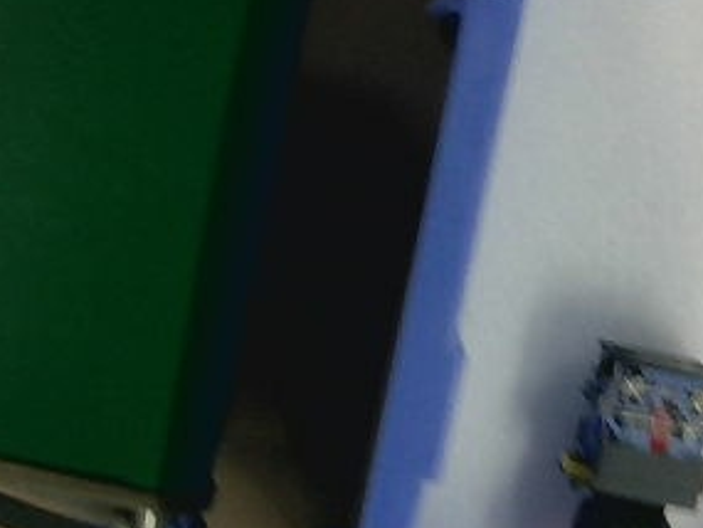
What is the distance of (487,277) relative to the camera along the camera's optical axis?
356 mm

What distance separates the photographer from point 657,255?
0.355m

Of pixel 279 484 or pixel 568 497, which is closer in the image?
pixel 568 497

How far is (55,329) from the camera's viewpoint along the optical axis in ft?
1.034

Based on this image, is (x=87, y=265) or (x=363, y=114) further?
(x=363, y=114)

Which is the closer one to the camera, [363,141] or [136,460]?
[136,460]

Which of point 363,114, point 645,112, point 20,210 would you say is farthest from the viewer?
point 363,114

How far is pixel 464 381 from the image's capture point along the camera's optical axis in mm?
362

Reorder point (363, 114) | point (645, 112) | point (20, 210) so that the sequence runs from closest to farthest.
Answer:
1. point (20, 210)
2. point (645, 112)
3. point (363, 114)

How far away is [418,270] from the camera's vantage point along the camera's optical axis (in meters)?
0.243

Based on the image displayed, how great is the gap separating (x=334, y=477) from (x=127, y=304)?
119mm

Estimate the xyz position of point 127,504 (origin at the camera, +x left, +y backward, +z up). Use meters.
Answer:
(0.063, -0.324, -0.068)

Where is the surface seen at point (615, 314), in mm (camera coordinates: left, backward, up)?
(-82, -359, -16)

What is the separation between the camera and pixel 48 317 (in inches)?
12.39

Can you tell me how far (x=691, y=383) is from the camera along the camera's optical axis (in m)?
0.334

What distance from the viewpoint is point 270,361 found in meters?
0.391

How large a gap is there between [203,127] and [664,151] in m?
0.142

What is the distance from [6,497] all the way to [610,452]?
173 mm

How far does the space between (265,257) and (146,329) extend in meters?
0.077

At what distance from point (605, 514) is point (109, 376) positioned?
0.150 m

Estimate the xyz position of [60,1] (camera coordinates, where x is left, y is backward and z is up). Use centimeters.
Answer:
(7.7, -30.0, 7.0)

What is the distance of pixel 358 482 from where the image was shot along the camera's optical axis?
39.9 cm

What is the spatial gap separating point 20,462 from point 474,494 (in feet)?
0.462
